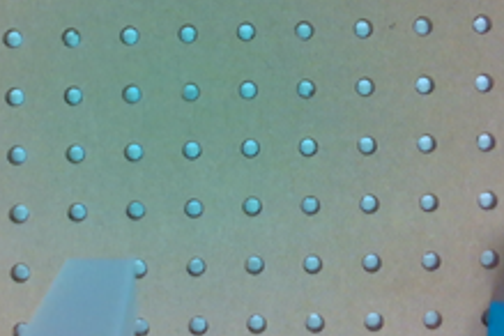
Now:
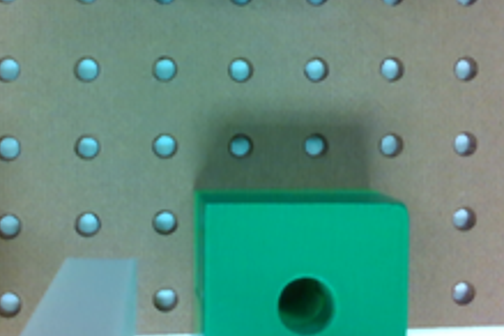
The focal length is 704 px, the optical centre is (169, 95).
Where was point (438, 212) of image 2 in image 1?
out of view
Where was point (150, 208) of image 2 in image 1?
out of view
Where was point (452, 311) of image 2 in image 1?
out of view
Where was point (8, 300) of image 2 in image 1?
out of view
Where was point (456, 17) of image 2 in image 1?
out of view
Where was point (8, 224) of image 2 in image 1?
out of view
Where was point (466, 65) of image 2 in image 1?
out of view
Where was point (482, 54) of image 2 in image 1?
out of view
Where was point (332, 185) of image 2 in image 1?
out of view
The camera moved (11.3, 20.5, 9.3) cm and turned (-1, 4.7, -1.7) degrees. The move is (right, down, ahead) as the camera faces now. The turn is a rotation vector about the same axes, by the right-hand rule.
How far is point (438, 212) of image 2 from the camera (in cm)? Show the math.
Match in image 1: out of view, so can't triangulate
Estimated depth ≈ 24.0 cm
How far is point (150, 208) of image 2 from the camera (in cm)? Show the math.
Match in image 1: out of view, so can't triangulate
Estimated depth ≈ 23.2 cm
